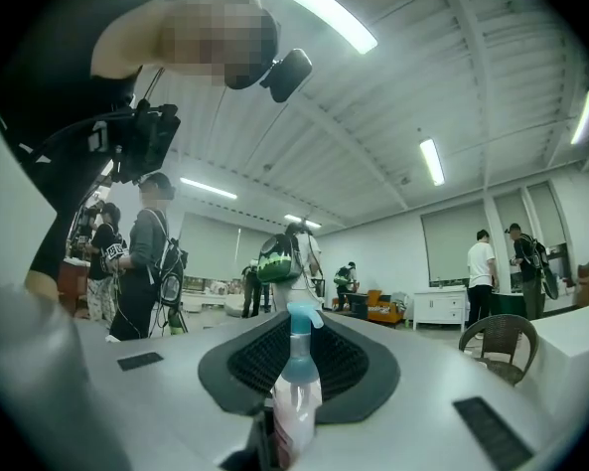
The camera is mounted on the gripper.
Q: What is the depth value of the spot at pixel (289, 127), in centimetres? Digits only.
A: 174.2
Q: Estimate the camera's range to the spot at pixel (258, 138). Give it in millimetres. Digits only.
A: 1941
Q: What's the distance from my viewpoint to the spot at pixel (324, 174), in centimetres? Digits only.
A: 260.0
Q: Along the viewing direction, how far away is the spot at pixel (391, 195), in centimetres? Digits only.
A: 288.0
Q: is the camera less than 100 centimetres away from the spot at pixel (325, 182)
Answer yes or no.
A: No.
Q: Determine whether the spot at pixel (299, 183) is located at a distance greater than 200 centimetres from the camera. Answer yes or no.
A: Yes.
